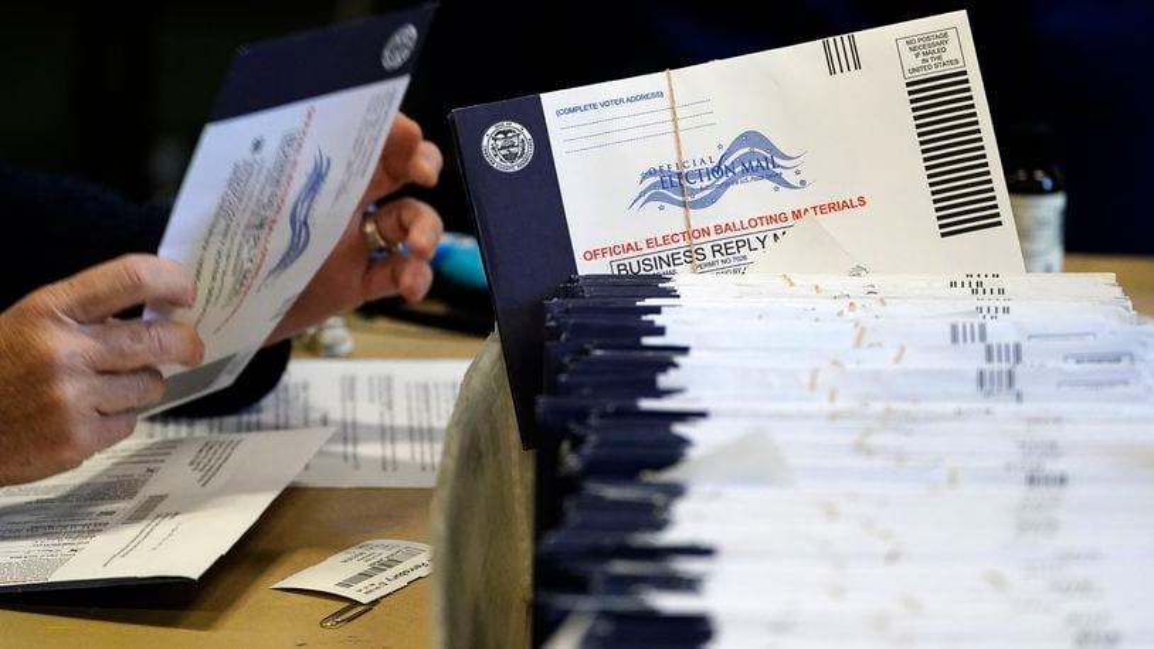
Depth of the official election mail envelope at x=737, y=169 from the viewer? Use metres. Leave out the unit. 0.837
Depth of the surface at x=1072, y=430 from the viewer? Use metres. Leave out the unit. 0.698
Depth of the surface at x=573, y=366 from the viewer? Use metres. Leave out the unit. 0.721
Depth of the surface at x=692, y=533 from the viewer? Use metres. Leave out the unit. 0.668
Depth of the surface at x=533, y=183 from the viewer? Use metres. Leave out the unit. 0.815
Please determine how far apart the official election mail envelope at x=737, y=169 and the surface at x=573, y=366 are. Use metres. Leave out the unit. 0.159
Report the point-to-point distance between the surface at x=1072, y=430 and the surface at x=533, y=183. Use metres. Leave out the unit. 0.249
